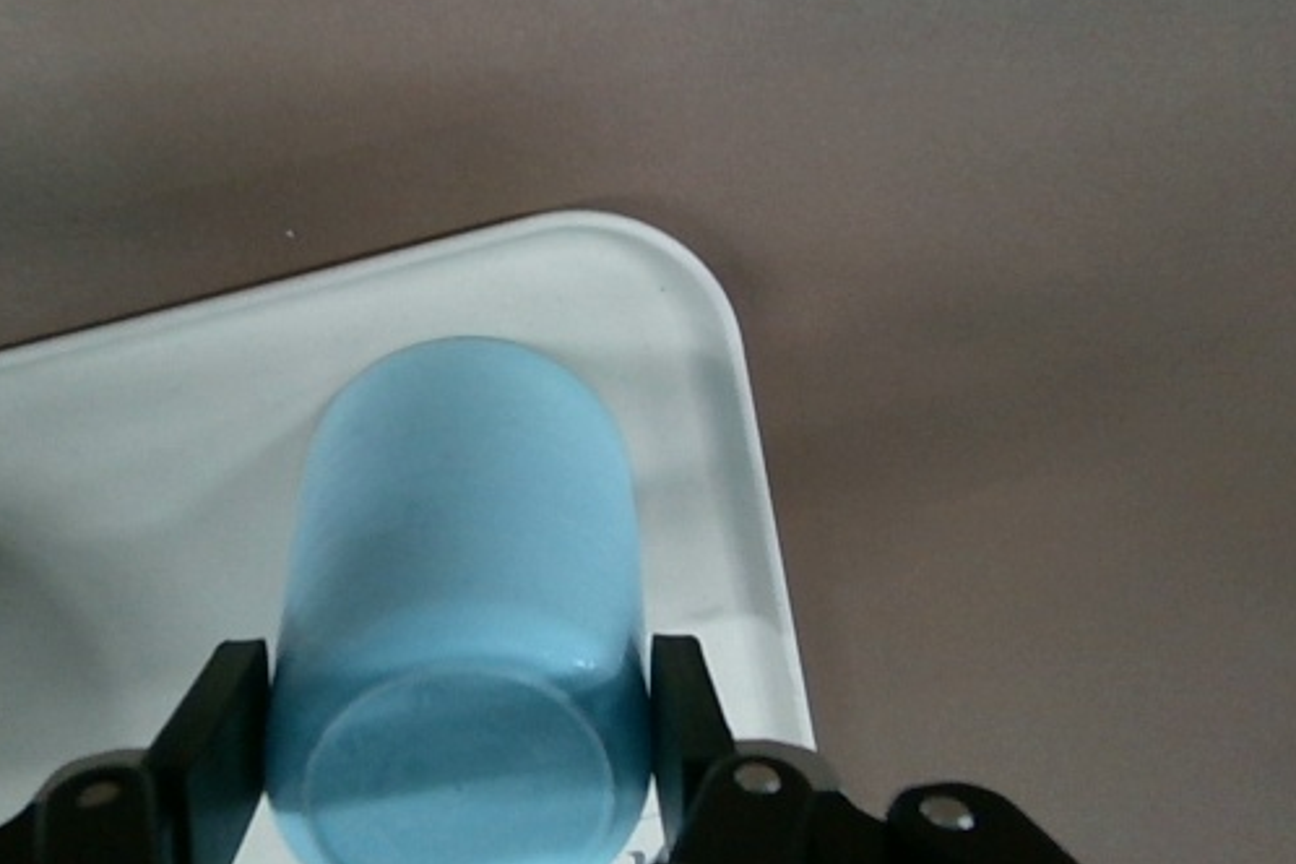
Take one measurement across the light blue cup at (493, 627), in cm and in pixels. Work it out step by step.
Real span ≈ 5.4 cm
Edges: (279, 627), (644, 627)
Apparent span = 644 - 279 = 365 px
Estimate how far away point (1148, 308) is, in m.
0.220
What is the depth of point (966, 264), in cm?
21.4
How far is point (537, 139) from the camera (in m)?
0.201
